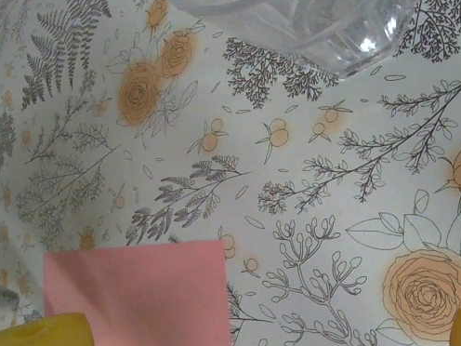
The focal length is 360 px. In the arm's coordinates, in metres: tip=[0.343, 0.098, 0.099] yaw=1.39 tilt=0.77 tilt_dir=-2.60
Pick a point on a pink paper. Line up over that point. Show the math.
Pink paper: pixel (151, 299)
Going straight down, the gripper lands at: (371, 284)
Gap right in the image ≈ -0.144 m
Gap up in the image ≈ -0.018 m
Image right, in the arm's axes = (cos(yaw), sin(yaw)) = (cos(1.39), sin(1.39)) = (0.180, 0.984)
Image up, in the arm's axes = (-sin(yaw), cos(yaw)) = (-0.984, 0.180)
Move = gap right × image right + gap up × image up = -0.144 × (0.180, 0.984) + (-0.018) × (-0.984, 0.180) = (-0.008, -0.145) m
Goal = tip + move = (0.343, 0.098) + (-0.008, -0.145) = (0.335, -0.047) m
Distance to move = √((-0.008)² + (-0.145)²) = 0.145 m
Lined up to begin with (within 0.02 m)? 0.145 ≥ 0.02, so no
